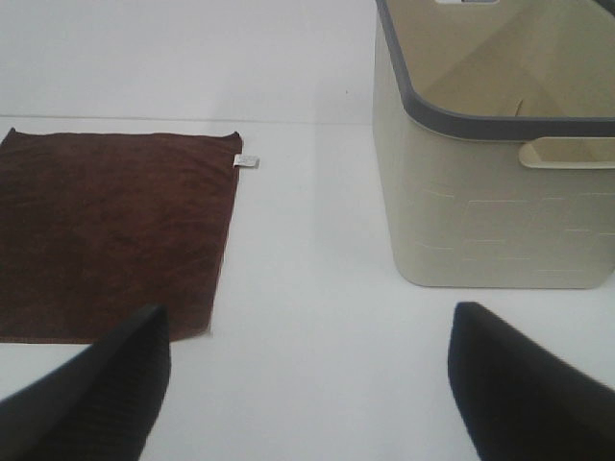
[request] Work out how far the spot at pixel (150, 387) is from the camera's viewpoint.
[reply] Roughly 106 mm.
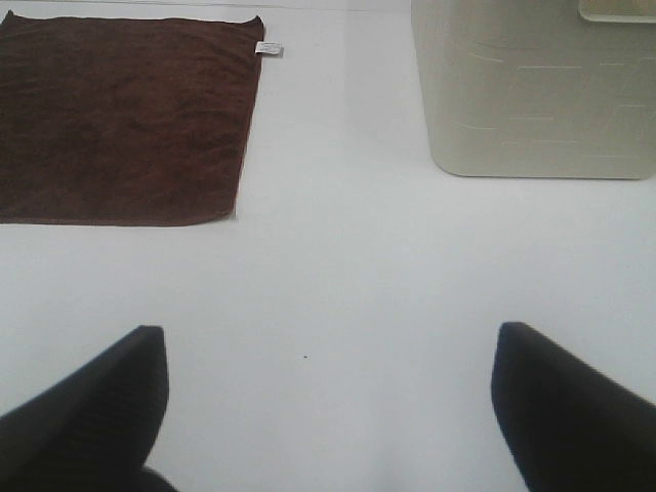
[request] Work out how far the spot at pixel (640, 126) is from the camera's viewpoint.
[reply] Roughly 432 mm.
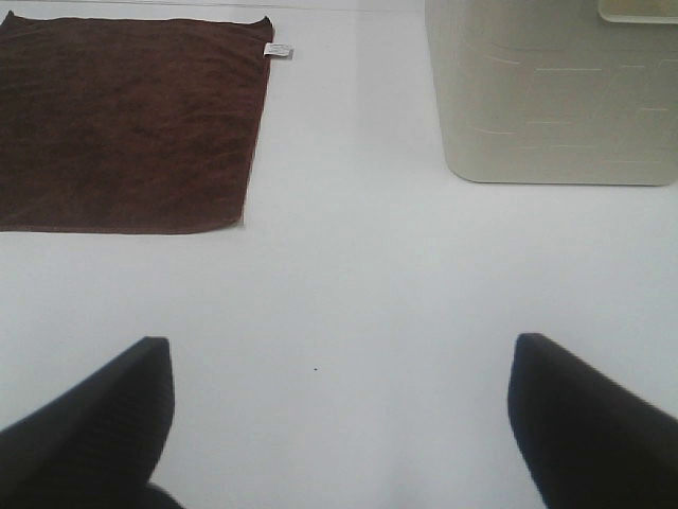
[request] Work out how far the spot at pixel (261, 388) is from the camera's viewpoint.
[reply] Roughly 370 mm.
